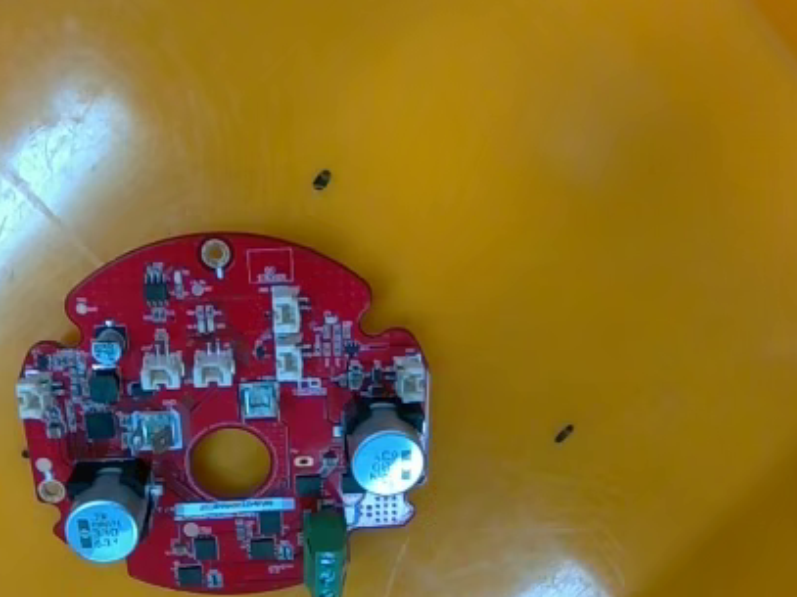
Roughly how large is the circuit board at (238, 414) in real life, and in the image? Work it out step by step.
True size: about 8.9 cm
Opposite edges: (19, 393), (426, 433)
Size in the image = sqrt((426 - 19)^2 + (433 - 393)^2) = 409 px
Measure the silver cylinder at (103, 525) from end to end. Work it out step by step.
True size: about 1.7 cm
Opposite edges: (78, 553), (135, 491)
Size in the image = sqrt((135 - 78)^2 + (553 - 491)^2) = 84 px
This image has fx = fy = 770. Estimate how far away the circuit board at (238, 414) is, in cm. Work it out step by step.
Depth = focal length * true size / size in the image = 770 * 8.9 / 409 = 16.8 cm
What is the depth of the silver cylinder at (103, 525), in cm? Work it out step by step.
Depth = focal length * true size / size in the image = 770 * 1.7 / 84 = 15.6 cm
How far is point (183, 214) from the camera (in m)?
0.174
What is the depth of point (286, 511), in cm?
18.3
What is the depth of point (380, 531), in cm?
19.1
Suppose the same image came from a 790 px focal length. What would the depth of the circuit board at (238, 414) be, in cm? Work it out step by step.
Depth = focal length * true size / size in the image = 790 * 8.9 / 409 = 17.2 cm
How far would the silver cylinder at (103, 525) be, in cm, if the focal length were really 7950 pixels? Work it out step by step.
Depth = focal length * true size / size in the image = 7950 * 1.7 / 84 = 160.9 cm
